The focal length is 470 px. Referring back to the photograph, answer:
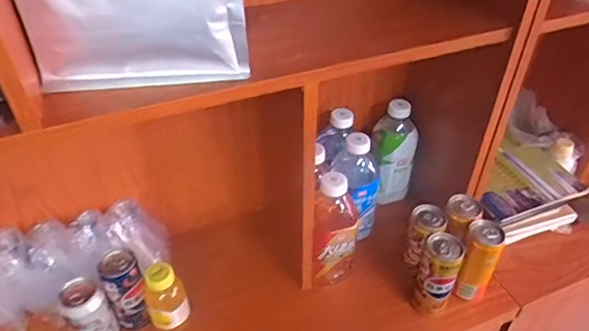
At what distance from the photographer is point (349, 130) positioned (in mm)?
812

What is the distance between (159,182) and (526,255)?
672 mm

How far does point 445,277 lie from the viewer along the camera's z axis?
697 millimetres

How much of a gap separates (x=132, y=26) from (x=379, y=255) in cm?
59.8

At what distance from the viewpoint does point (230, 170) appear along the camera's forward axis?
34.46 inches

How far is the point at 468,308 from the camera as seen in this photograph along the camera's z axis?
30.64 inches

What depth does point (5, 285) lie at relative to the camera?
706mm

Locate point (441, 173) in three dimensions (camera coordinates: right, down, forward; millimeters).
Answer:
(302, 17, 961)

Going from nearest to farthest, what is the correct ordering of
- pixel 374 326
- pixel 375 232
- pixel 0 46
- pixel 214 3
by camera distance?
pixel 0 46, pixel 214 3, pixel 374 326, pixel 375 232

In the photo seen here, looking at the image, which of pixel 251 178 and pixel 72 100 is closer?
pixel 72 100

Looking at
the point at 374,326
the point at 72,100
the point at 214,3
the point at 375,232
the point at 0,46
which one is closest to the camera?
the point at 0,46

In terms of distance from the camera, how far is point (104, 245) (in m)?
0.742

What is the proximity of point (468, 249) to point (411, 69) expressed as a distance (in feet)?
1.056

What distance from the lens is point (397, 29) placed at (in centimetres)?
76.2

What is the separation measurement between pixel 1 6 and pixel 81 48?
0.079m

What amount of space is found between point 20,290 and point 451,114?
76.4cm

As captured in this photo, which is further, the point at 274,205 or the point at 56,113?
the point at 274,205

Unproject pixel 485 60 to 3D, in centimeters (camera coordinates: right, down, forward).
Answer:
(27.4, -15.0, 67.3)

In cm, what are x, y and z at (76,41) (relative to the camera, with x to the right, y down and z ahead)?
(-23.0, -13.1, 49.3)

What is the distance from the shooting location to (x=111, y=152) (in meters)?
0.742

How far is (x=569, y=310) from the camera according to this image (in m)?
1.507

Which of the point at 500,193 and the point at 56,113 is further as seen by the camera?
the point at 500,193

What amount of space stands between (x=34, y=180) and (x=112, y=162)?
114 mm
